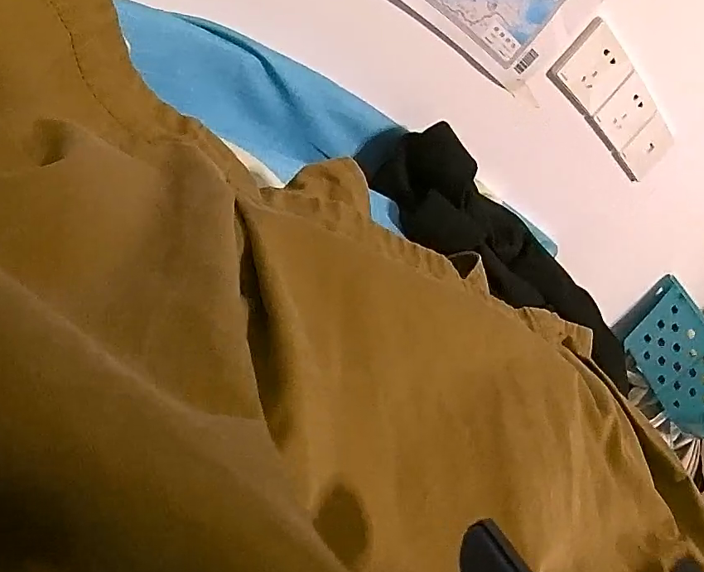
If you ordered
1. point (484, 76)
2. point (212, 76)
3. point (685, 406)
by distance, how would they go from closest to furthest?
point (212, 76), point (484, 76), point (685, 406)

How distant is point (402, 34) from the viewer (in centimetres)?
36.9

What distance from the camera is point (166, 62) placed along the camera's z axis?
0.311 metres

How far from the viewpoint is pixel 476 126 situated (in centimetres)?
46.0

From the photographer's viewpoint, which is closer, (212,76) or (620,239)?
(212,76)

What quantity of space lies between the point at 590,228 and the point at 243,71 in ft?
1.627

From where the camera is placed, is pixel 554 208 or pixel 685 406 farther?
pixel 685 406

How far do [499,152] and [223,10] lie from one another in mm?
298

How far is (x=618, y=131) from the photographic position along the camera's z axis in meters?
0.514

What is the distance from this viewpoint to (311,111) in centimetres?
37.9

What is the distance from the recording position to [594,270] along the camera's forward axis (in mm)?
716

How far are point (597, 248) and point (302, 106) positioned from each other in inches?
19.56

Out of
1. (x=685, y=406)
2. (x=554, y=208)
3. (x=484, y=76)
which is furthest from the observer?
(x=685, y=406)

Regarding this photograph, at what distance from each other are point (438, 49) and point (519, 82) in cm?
9.6

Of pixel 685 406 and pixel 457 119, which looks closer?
pixel 457 119

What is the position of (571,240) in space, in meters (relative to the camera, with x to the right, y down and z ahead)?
(0.295, -0.070, 0.641)

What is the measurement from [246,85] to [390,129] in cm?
13.5

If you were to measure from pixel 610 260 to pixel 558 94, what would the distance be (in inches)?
13.63

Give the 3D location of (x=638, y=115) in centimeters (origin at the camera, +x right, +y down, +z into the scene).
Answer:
(33.6, -20.9, 50.4)

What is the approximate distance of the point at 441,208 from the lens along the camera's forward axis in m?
0.364

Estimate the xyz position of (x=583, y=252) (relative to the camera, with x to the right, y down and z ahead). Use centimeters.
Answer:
(32.9, -5.9, 67.4)

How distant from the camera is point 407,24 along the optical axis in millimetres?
363

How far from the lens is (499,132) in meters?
0.474
